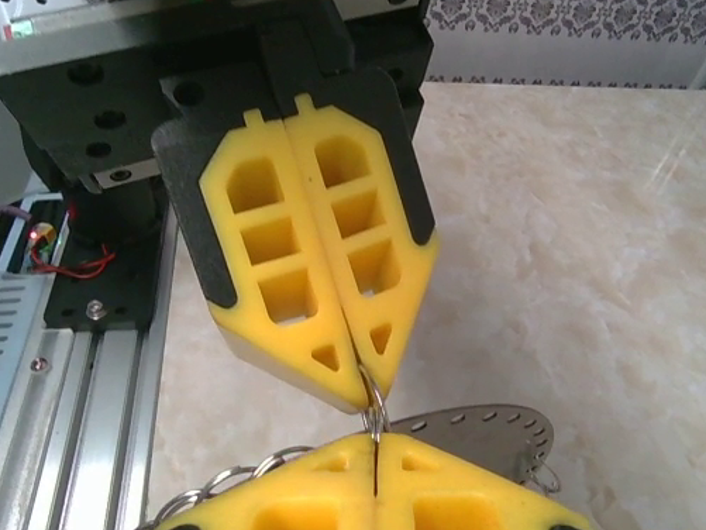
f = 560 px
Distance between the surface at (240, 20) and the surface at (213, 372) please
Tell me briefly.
About 30 cm.
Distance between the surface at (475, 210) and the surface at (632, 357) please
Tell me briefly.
About 19 cm.
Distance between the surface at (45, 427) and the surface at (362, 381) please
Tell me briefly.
About 31 cm.
